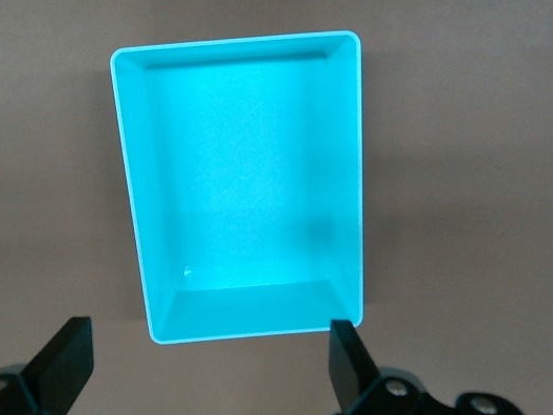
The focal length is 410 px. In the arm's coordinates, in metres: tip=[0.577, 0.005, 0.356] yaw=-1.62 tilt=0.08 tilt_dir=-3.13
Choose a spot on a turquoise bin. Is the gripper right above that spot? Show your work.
Turquoise bin: at (242, 129)
Going straight down, the gripper lands at: (227, 181)
Error right in the picture ≈ 0.017 m
Error up in the picture ≈ 0.058 m
Picture right, in the arm's axes = (cos(yaw), sin(yaw)) = (cos(-1.62), sin(-1.62)) = (-0.049, -0.999)
Picture up, in the arm's axes = (-sin(yaw), cos(yaw)) = (0.999, -0.049)
Move = error right × picture right + error up × picture up = 0.017 × (-0.049, -0.999) + 0.058 × (0.999, -0.049) = (0.057, -0.020) m
Goal = tip + move = (0.577, 0.005) + (0.057, -0.020) = (0.634, -0.015) m
Distance to move = √(0.057² + (-0.020)²) = 0.060 m
Lined up (within 0.02 m)? 0.060 ≥ 0.02, so no
